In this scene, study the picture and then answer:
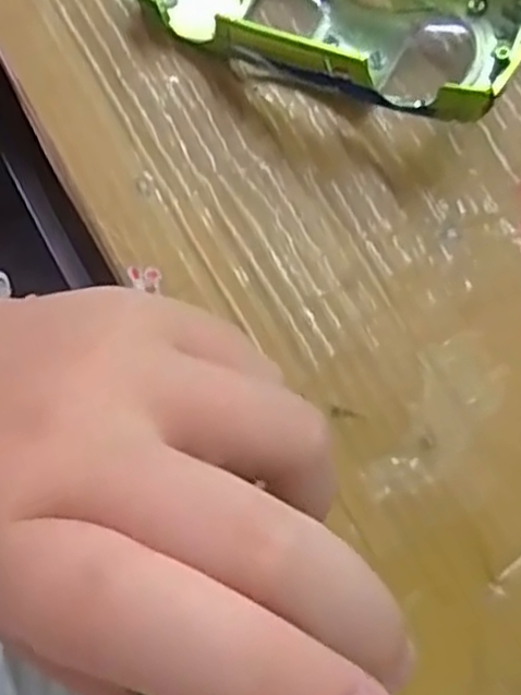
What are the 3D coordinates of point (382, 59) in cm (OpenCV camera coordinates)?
(4.1, -9.9, 27.4)

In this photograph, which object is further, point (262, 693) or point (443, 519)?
point (443, 519)

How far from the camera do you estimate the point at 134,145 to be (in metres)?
0.27

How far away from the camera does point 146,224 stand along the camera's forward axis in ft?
0.87

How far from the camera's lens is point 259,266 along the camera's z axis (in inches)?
10.17

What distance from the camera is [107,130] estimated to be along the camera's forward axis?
0.877 feet

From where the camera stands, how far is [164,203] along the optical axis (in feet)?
0.86

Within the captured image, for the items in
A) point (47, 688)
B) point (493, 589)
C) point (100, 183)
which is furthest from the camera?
point (47, 688)

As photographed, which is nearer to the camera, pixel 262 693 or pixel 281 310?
pixel 262 693

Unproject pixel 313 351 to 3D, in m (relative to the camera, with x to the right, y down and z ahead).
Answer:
(0.016, 0.001, 0.253)

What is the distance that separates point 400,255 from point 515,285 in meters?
0.04

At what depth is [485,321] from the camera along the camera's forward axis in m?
0.26

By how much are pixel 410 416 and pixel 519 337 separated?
4.6 centimetres

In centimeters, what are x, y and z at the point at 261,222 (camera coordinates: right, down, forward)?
(0.0, -4.2, 26.2)

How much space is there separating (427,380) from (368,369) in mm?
19

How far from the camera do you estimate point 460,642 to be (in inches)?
9.39

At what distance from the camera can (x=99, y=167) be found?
10.51 inches

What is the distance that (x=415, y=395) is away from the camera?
0.834 ft

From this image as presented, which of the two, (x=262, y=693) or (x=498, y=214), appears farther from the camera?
(x=498, y=214)

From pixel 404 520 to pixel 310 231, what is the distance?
0.318 ft

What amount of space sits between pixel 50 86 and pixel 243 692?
0.742 ft

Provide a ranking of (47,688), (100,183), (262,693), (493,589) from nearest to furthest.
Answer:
(262,693)
(493,589)
(100,183)
(47,688)

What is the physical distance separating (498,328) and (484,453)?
0.04 meters
